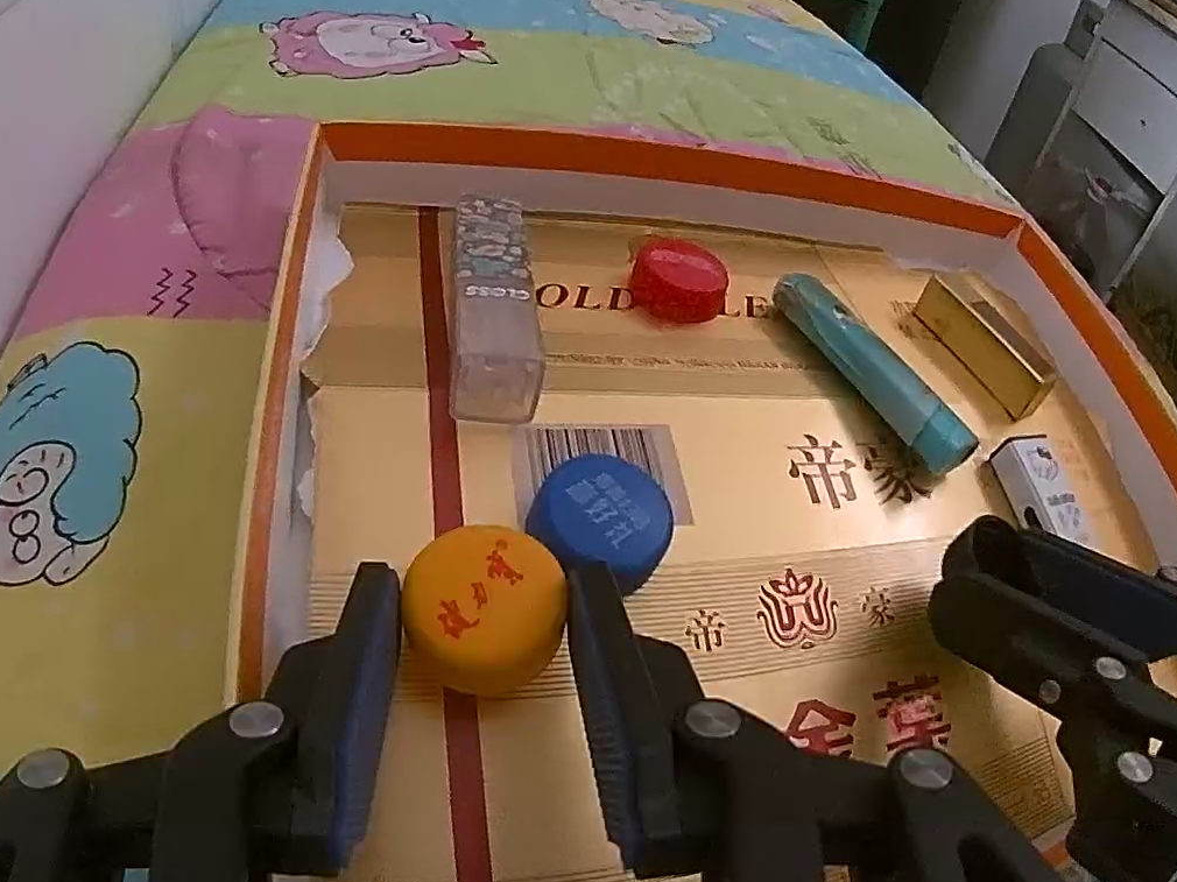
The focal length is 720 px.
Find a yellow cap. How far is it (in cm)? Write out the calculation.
Pixel: (485, 595)
Endpoints: (483, 526), (483, 696)
Apparent size = 696 − 526 = 170 px
True size ≈ 3.1 cm
Depth = focal length × true size ÷ apparent size = 720 × 3.1 ÷ 170 = 13.1 cm
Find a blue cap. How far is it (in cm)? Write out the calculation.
Pixel: (596, 507)
Endpoints: (541, 487), (666, 549)
Apparent size = √((666 − 541)² + (549 − 487)²) = 140 px
True size ≈ 2.9 cm
Depth = focal length × true size ÷ apparent size = 720 × 2.9 ÷ 140 = 14.9 cm
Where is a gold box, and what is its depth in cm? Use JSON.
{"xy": [964, 323], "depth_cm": 21.5}
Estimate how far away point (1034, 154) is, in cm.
120.0
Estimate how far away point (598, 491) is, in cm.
14.4
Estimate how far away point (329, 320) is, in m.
0.187
